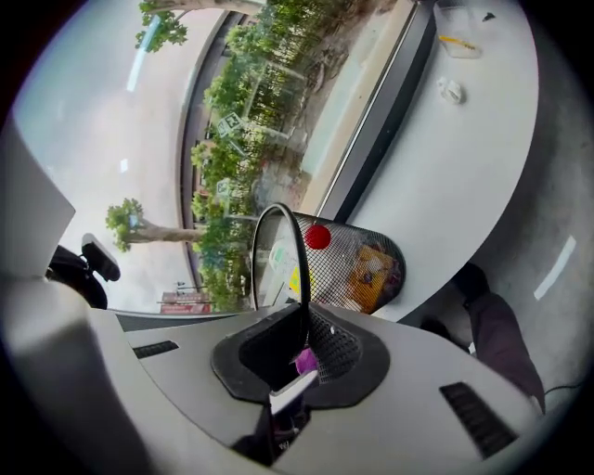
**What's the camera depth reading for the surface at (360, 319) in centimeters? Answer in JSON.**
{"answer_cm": 7.5}

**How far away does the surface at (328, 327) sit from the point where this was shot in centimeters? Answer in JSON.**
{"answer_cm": 7.8}

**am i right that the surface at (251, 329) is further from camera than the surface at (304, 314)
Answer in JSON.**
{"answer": false}

